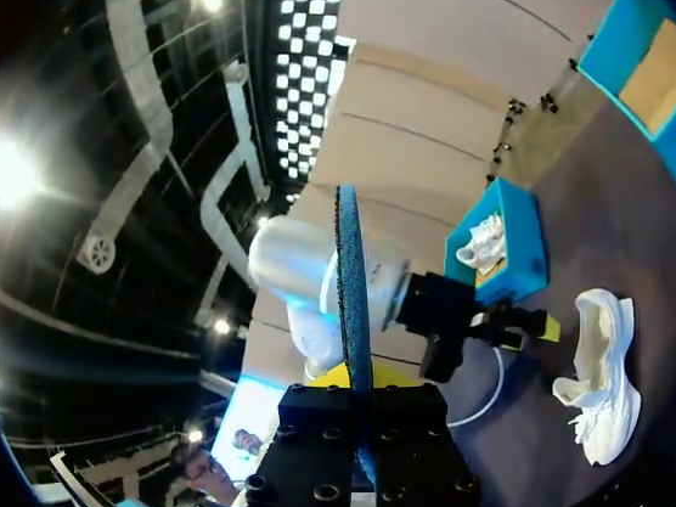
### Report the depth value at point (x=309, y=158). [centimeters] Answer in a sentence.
The camera sees point (x=309, y=158) at a depth of 578.9 cm.

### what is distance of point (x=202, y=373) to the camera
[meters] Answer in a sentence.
Measured from the camera, point (x=202, y=373) is 5.472 m away.

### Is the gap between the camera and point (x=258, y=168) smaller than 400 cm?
no

